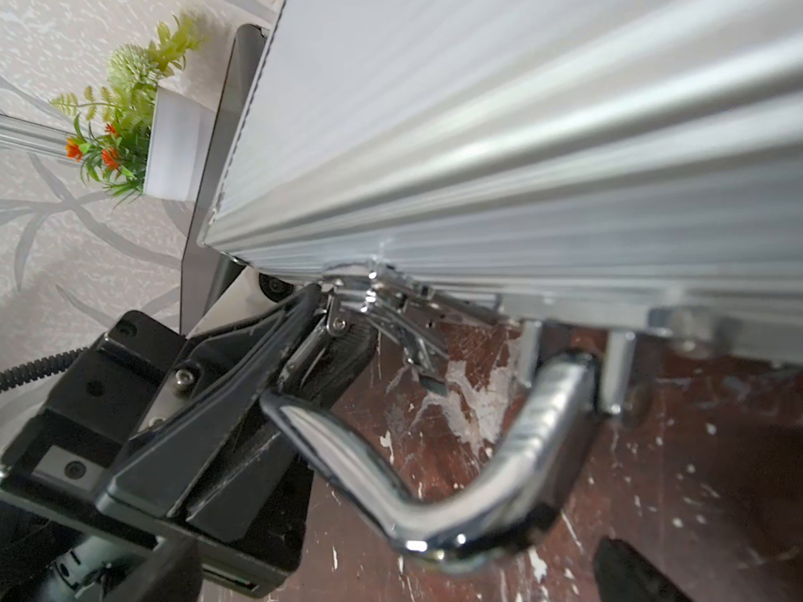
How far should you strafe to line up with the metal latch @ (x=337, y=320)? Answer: Probably 1.7 cm to the left.
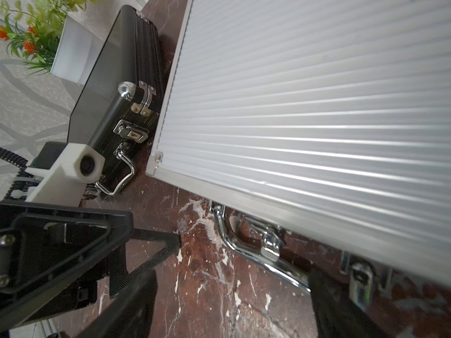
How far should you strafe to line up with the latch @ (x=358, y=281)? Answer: Probably 7.0 cm to the right.
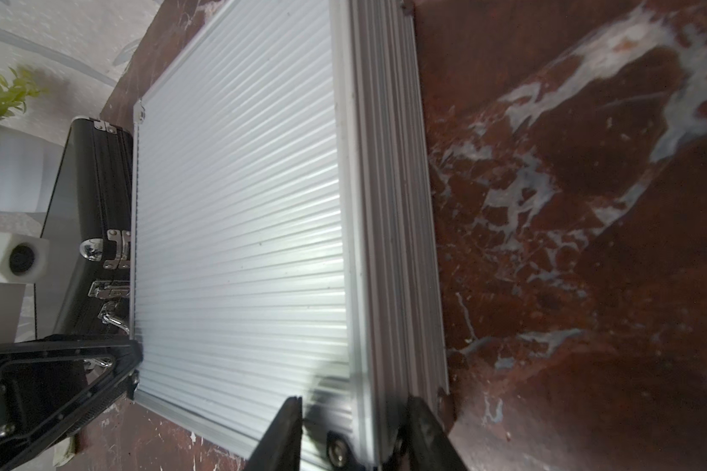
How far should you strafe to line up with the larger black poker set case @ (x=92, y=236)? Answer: Probably 25.8 cm to the left.
